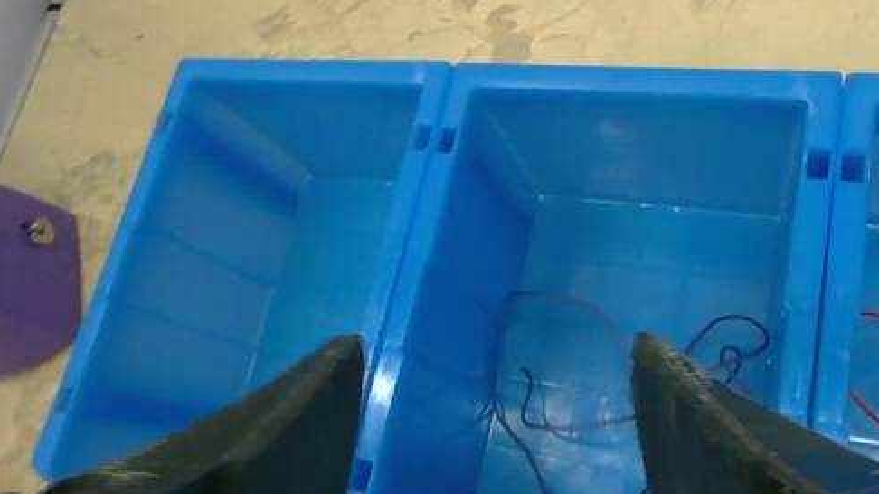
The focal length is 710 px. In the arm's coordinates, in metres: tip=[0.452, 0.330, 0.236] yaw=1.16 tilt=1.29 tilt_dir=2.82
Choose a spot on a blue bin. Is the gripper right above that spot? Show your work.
Blue bin: at (632, 87)
Spot straight below the gripper: (639, 470)
Offset right in the picture ≈ 0.023 m
Offset up in the picture ≈ 0.128 m
Picture right, in the arm's axes = (cos(yaw), sin(yaw)) = (cos(1.16), sin(1.16)) = (0.399, 0.917)
Picture up, in the arm's axes = (-sin(yaw), cos(yaw)) = (-0.917, 0.399)
Move = offset right × picture right + offset up × picture up = 0.023 × (0.399, 0.917) + 0.128 × (-0.917, 0.399) = (-0.108, 0.072) m
Goal = tip + move = (0.452, 0.330) + (-0.108, 0.072) = (0.344, 0.402) m
Distance to move = √((-0.108)² + 0.072²) = 0.130 m
Lined up (within 0.02 m)? 0.130 ≥ 0.02, so no
